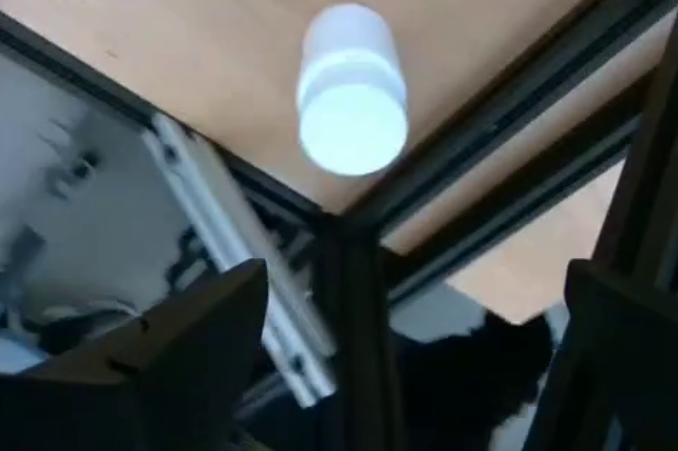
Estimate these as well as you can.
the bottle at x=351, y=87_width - 4.1 cm
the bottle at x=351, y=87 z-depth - 15.4 cm
